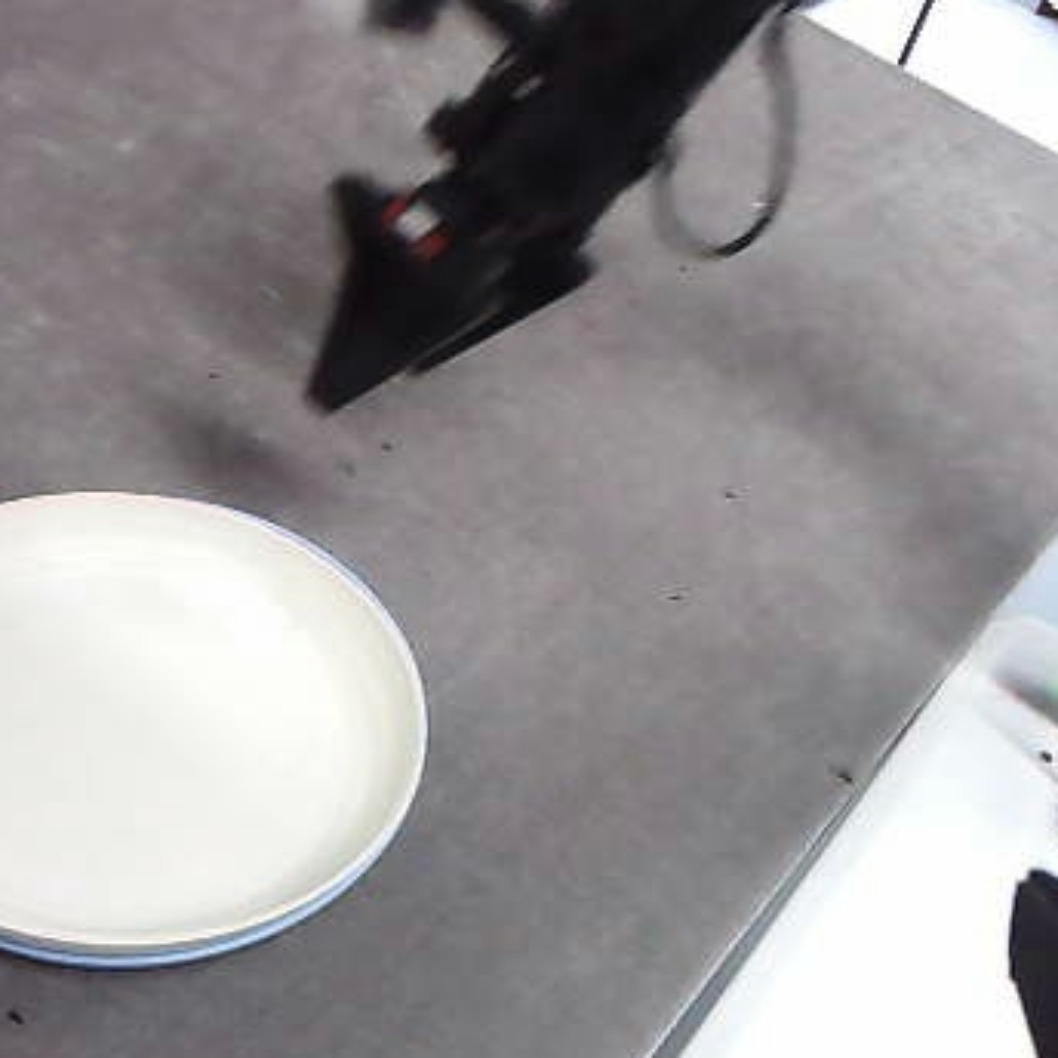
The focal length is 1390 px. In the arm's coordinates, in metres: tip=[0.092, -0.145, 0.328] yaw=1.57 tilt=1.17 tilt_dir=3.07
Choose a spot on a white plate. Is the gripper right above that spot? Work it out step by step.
White plate: pixel (127, 718)
Where the gripper would land: below the image
Error right in the image ≈ -0.087 m
Error up in the image ≈ 0.263 m
Image right, in the arm's axes = (cos(yaw), sin(yaw)) = (cos(1.57), sin(1.57)) = (0.001, 1.000)
Image up, in the arm's axes = (-sin(yaw), cos(yaw)) = (-1.000, 0.001)
Move = error right · image right + error up · image up = -0.087 · (0.001, 1.000) + 0.263 · (-1.000, 0.001) = (-0.263, -0.087) m
Target = tip + move = (0.092, -0.145) + (-0.263, -0.087) = (-0.171, -0.232) m
Length of the move = √((-0.263)² + (-0.087)²) = 0.277 m
Lined up (within 0.02 m)? 0.277 ≥ 0.02, so no
